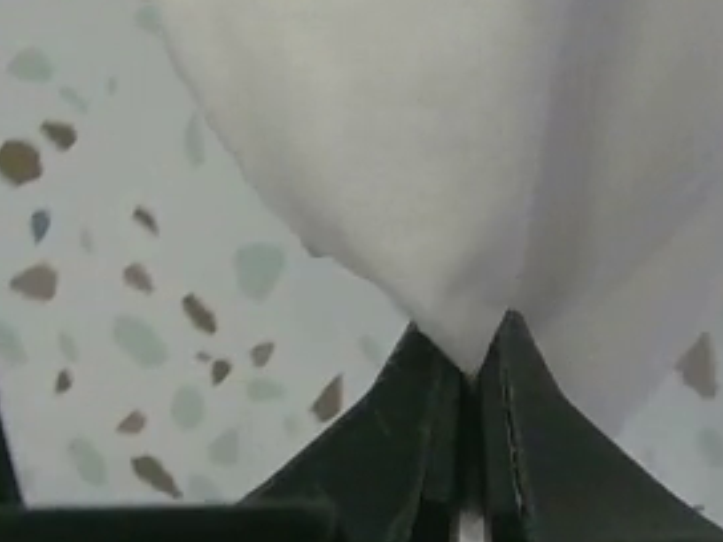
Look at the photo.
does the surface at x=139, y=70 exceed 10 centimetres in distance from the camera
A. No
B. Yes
B.
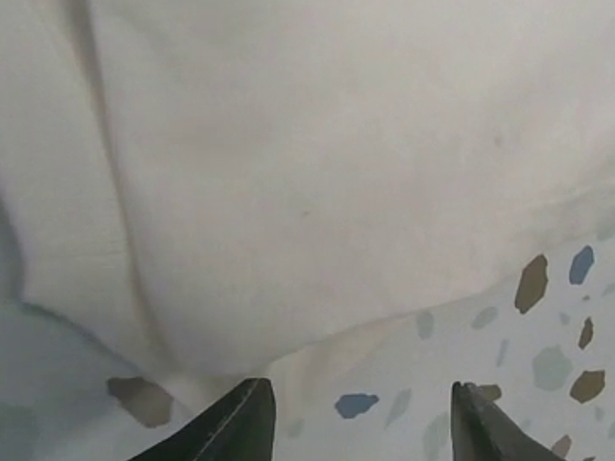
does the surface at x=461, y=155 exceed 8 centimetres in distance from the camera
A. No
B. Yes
B.
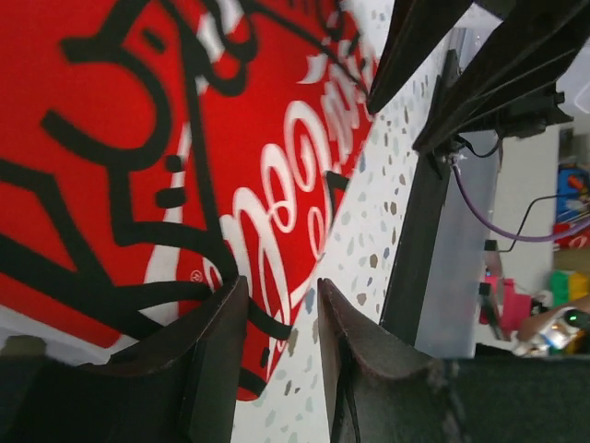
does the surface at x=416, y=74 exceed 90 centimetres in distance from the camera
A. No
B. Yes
A.
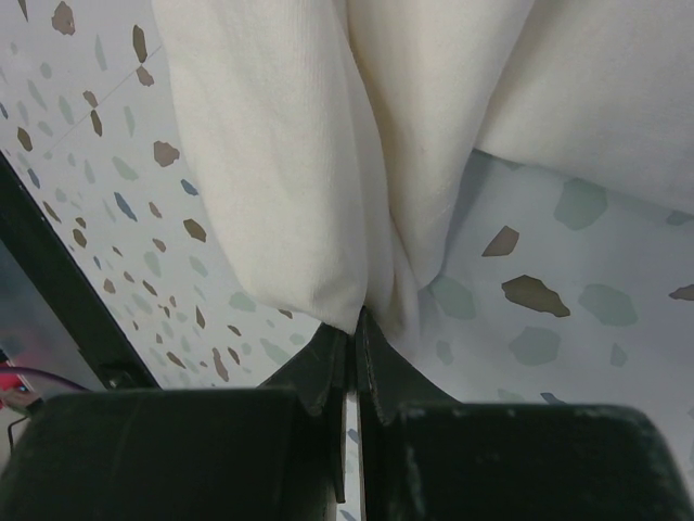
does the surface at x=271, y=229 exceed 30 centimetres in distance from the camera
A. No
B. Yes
A.
